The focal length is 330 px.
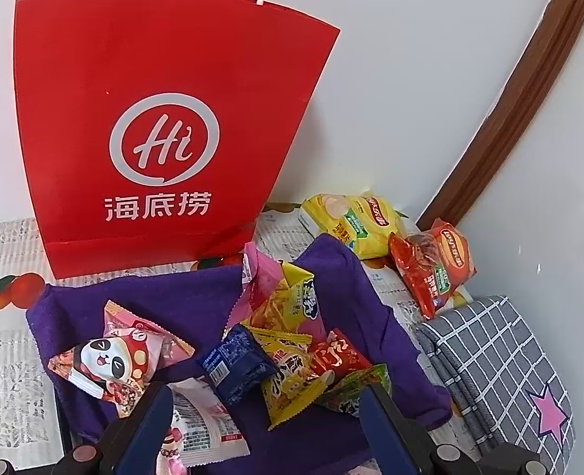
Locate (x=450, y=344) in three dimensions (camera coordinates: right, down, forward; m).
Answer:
(0.196, 0.121, 0.351)

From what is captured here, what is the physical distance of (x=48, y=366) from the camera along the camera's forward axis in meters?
0.176

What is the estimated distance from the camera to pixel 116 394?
0.594 ft

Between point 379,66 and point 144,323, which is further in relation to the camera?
point 379,66

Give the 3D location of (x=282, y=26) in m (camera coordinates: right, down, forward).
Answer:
(-0.003, -0.149, 0.195)

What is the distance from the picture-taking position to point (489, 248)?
60.5 centimetres

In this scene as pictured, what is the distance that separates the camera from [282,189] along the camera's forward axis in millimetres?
491

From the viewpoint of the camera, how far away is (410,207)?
0.670m

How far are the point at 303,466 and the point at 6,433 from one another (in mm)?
251

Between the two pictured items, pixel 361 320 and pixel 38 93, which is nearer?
pixel 38 93

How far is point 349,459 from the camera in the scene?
208 mm

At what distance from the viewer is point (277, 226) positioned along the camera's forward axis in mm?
455

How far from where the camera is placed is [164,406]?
0.093 meters

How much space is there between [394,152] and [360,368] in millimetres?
379

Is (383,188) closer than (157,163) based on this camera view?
No

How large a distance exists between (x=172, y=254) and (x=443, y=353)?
0.332 metres

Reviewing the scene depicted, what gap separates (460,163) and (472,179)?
0.136 ft

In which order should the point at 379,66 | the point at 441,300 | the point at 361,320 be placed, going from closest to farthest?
the point at 361,320 < the point at 379,66 < the point at 441,300

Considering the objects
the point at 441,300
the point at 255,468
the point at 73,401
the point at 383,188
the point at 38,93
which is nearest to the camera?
the point at 38,93

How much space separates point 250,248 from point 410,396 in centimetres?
22.0

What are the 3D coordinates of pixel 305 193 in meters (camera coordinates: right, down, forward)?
(0.022, -0.070, 0.517)

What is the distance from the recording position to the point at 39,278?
10.50 inches

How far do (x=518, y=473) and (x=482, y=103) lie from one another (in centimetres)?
63.6
